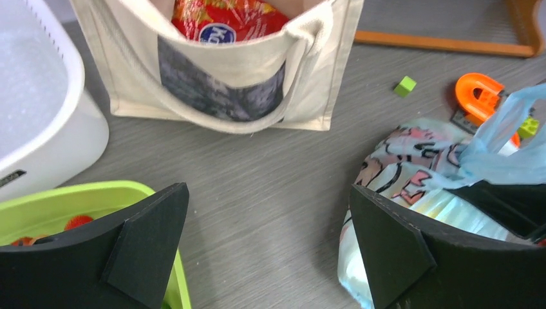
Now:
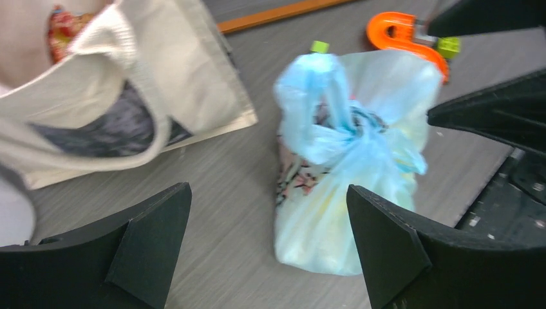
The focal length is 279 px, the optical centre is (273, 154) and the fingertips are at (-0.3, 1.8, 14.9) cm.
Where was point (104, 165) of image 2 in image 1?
[202, 120]
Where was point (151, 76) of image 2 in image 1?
[309, 67]
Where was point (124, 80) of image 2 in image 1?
[284, 61]
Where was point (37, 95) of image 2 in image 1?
[238, 53]
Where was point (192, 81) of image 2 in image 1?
[311, 78]
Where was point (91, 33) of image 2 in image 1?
[309, 21]
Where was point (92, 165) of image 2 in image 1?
[192, 116]
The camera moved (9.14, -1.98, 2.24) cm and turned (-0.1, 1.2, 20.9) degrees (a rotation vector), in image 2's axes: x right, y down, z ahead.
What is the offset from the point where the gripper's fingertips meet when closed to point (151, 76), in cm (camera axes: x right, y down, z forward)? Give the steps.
Match in image 1: (309, 67)
Lens distortion: small
Corrected for the turn = (309, 67) rotated by (0.1, -1.2, -20.9) degrees = (270, 61)
Shift in x = 270 − 151 = 119 px
Pixels from centre = 270 − 273 = -3 px
Depth = (focal length × move right − pixels from centre × move ahead) / shift = (279 × 9.14 − (-3) × 2.24) / 119 = (2550.06 − (-6.72)) / 119 = 2556.78 / 119 = 21.5 cm
Right of the camera = (x − centre x) × depth / focal length = (151 − 273) × 21.5 / 279 = -9.4 cm
Down from the camera = (y − centre y) × depth / focal length = (76 − 154) × 21.5 / 279 = -6.0 cm
From the fingertips = (right, down, depth) − fingertips = (-9.4, -6.0, 21.5) − (-0.3, 1.8, 14.9) = (-9.1, -7.8, 6.6) cm
Between the fingers? no
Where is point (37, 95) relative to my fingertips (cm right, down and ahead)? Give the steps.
Match in image 1: (238, 53)
Lens distortion: small
Corrected for the turn = (238, 53) rotated by (0.1, -1.2, -20.9) degrees = (198, 72)
Shift in x = 198 − 37 = 161 px
Pixels from centre = 198 − 273 = -75 px
Depth = (focal length × move right − pixels from centre × move ahead) / shift = (279 × 9.14 − (-75) × 2.24) / 161 = (2550.06 − (-168)) / 161 = 2718.06 / 161 = 16.9 cm
Right of the camera ≈ -14.5 cm
Down from the camera ≈ -3.6 cm
From the fingertips = (right, down, depth) − fingertips = (-14.5, -3.6, 16.9) − (-0.3, 1.8, 14.9) = (-14.2, -5.4, 2.0) cm
Between the fingers? no
